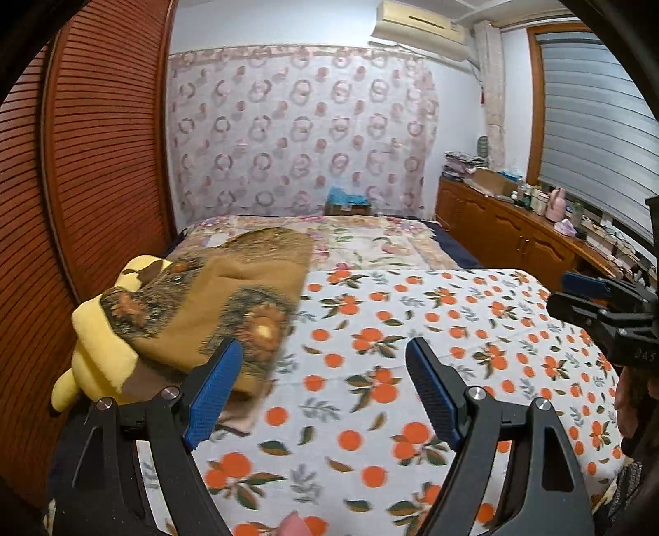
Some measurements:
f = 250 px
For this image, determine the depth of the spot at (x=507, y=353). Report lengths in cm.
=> approximately 25.4 cm
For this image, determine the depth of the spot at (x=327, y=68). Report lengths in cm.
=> approximately 146.1 cm
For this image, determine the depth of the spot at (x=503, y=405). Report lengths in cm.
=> approximately 6.2 cm
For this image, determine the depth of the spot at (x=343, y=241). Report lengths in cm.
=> approximately 116.4 cm
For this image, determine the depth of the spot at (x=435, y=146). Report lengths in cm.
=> approximately 184.2 cm
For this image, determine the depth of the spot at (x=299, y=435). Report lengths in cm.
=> approximately 18.6 cm
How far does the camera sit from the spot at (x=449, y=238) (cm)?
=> approximately 129.4 cm
